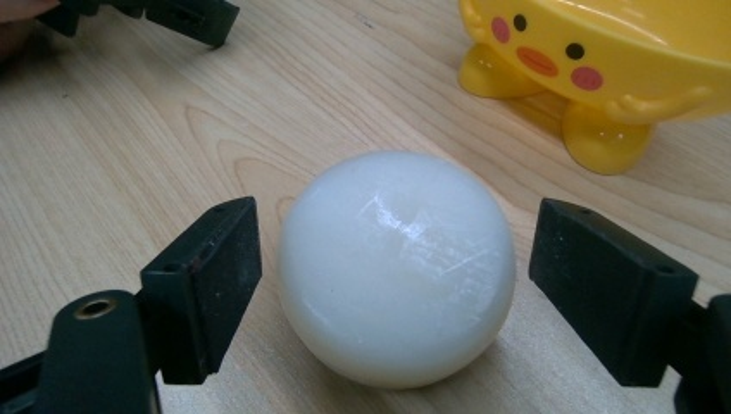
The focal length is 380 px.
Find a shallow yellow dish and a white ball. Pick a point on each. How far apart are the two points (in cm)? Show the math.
Shallow yellow dish: pixel (628, 56), depth ≈ 10.9 cm
White ball: pixel (397, 257), depth ≈ 8.1 cm
Offset across the image ≈ 8.9 cm
Depth offset = 10.9 − 8.1 = 2.8 cm
Total distance = √(offset across the image² + depth offset²) = √(8.9² + 2.8²) = 9.3 cm
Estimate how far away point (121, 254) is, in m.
0.137
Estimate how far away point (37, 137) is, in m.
0.171
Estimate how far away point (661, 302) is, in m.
0.064
